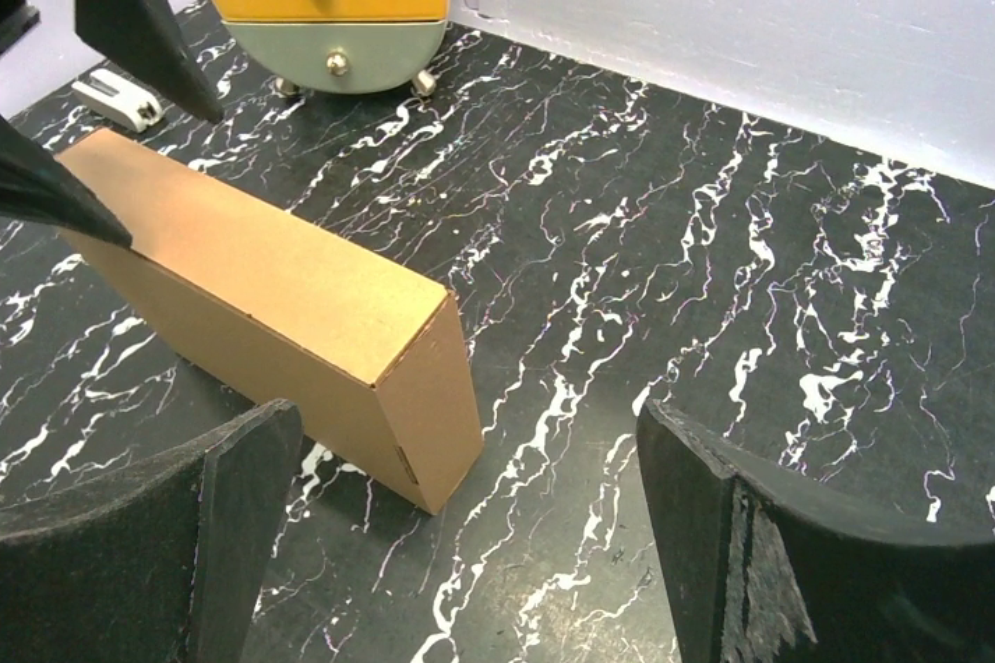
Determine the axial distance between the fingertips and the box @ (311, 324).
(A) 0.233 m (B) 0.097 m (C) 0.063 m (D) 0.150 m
(B) 0.097 m

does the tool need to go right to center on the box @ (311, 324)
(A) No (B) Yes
(A) No

